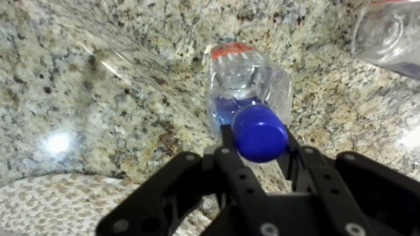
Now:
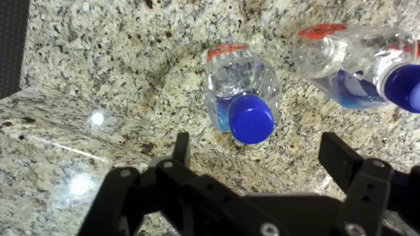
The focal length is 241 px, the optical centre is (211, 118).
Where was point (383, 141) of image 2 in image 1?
[413, 166]
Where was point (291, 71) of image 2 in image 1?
[344, 50]
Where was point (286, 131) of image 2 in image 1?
[312, 121]
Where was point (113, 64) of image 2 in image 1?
out of view
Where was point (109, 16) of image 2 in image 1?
out of view
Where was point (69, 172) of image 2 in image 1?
[59, 66]
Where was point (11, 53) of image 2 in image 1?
out of view
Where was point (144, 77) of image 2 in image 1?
[178, 4]
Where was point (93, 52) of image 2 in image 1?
out of view
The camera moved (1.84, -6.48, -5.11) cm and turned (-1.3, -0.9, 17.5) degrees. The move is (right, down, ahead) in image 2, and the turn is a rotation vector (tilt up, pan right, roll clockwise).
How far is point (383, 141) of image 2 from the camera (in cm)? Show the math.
In image 1: (413, 166)
Lens distortion: small
With the camera's turn undone = (413, 166) rotated by (1.3, 0.9, -17.5) degrees = (424, 97)
Shift in y = 97 - 141 = -44 px
Pixels from centre = 97 - 118 = -21 px
Depth = (focal length * move down - pixels from centre * move ahead) / shift = (241 * (-6.48) - (-21) * (-5.11)) / (-44) = (-1561.68 - 107.31) / (-44) = -1668.99 / (-44) = 37.9 cm
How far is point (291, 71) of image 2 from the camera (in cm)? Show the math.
In image 1: (344, 50)
Lens distortion: small
With the camera's turn undone = (344, 50) rotated by (1.3, 0.9, -17.5) degrees = (322, 5)
Shift in y = 5 - 71 = -66 px
Pixels from centre = 5 - 118 = -113 px
Depth = (focal length * move down - pixels from centre * move ahead) / shift = (241 * (-6.48) - (-113) * (-5.11)) / (-66) = (-1561.68 - 577.43) / (-66) = -2139.11 / (-66) = 32.4 cm
